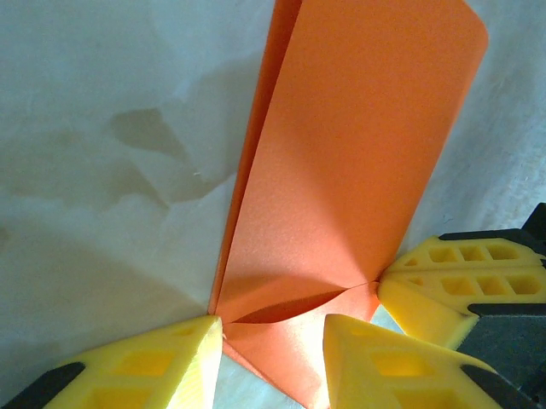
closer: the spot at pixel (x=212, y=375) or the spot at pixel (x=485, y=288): spot at pixel (x=212, y=375)
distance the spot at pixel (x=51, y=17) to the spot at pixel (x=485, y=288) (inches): 6.3
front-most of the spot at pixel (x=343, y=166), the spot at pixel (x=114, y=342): spot at pixel (x=114, y=342)
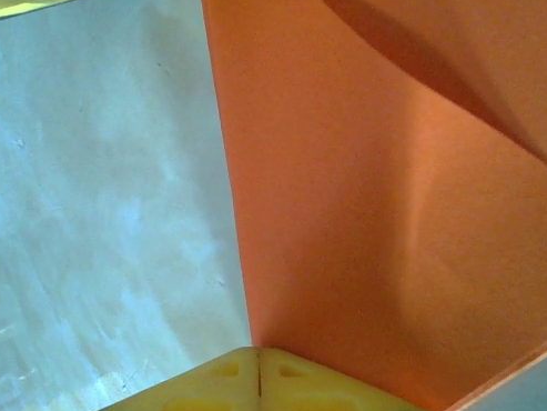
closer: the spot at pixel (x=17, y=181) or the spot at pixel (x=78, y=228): spot at pixel (x=78, y=228)
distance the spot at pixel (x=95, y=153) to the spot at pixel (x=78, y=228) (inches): 1.2
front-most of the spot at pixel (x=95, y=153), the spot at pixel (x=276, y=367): spot at pixel (x=276, y=367)
